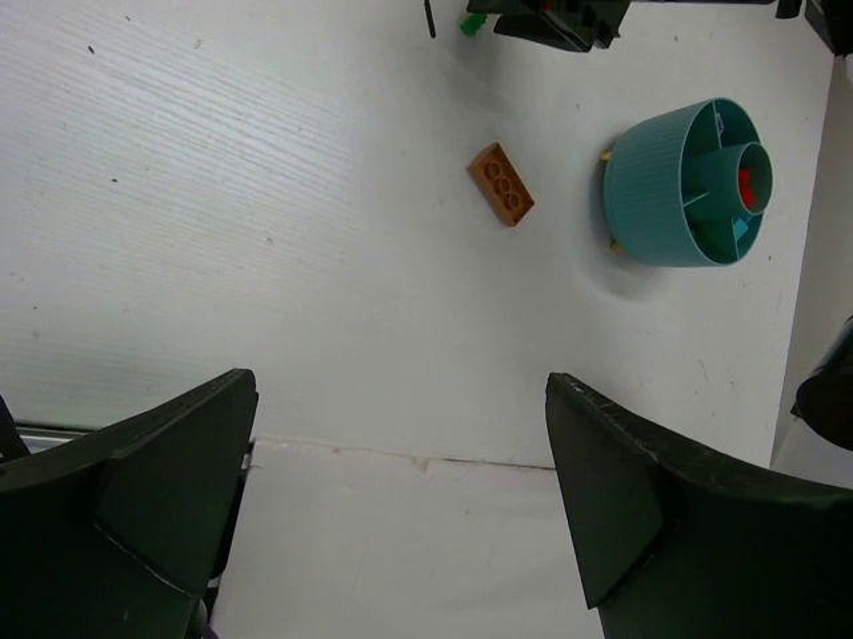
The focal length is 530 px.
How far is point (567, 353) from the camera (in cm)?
50.4
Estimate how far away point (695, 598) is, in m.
0.071
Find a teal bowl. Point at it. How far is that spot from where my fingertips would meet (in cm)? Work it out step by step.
Where the fingertips would meet: pixel (397, 383), depth ≈ 14.9 cm
Teal bowl: pixel (688, 176), depth ≈ 46.8 cm
Forward = object depth - fingertip depth = 46.8 - 14.9 = 31.9 cm
Right of the fingertips ≈ 25.0 cm
Down from the fingertips ≈ -15.0 cm
Straight-line distance = √(forward² + right² + down²) = √(31.9² + 25.0² + (-15.0)²) = 43.2 cm
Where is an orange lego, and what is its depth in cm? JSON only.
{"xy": [493, 172], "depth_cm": 43.6}
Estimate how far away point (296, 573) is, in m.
0.365
